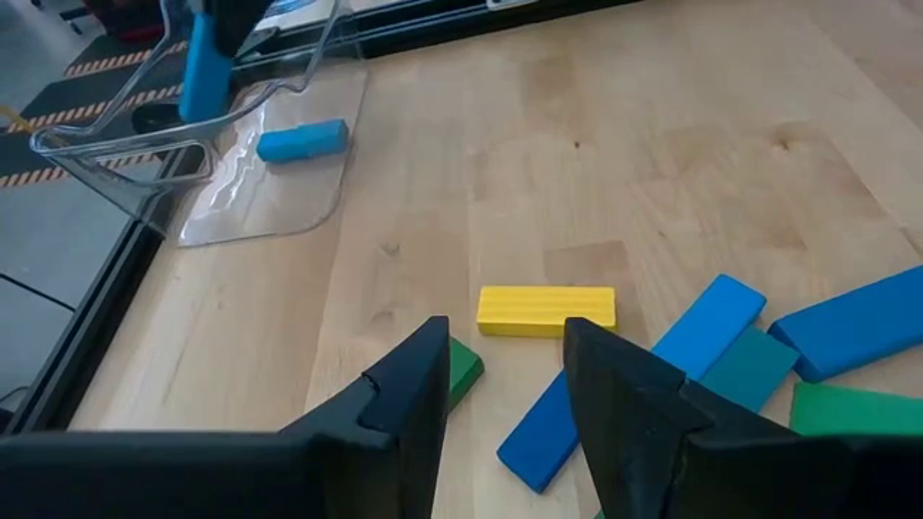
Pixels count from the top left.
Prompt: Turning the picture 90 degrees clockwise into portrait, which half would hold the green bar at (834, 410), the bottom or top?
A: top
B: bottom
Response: B: bottom

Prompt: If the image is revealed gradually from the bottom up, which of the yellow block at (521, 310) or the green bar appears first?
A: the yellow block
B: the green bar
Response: B: the green bar

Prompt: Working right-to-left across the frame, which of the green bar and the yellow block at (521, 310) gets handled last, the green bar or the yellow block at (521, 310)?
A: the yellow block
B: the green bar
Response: A: the yellow block

